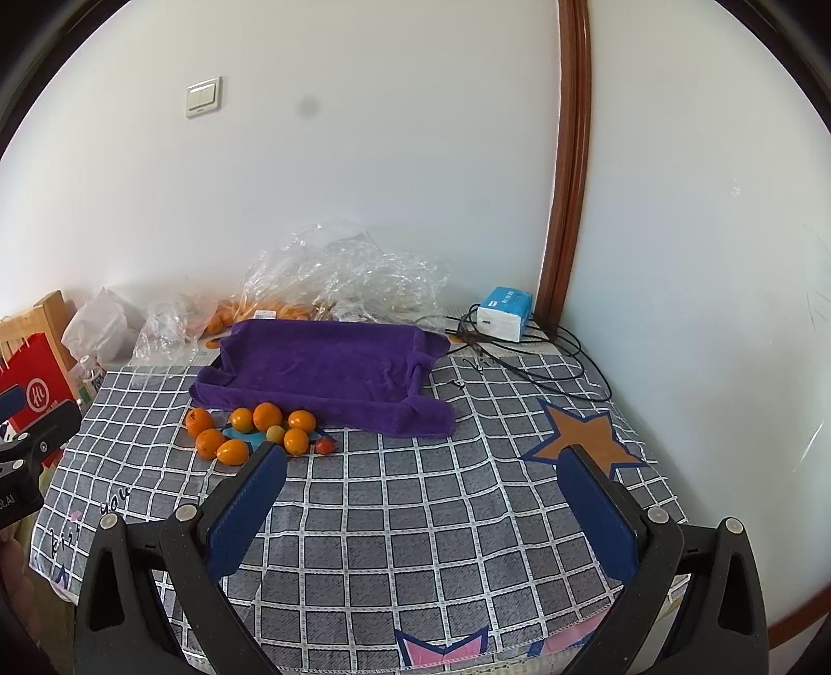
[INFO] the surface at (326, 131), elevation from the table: 375 mm
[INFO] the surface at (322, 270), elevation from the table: 86 mm
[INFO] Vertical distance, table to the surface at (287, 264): 105 mm
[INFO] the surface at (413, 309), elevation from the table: 16 mm
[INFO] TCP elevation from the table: 203 mm
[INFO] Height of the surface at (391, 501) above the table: 0 mm
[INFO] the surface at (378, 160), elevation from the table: 307 mm
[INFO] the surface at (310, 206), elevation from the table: 216 mm
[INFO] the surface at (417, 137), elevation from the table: 359 mm
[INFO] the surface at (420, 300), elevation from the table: 34 mm
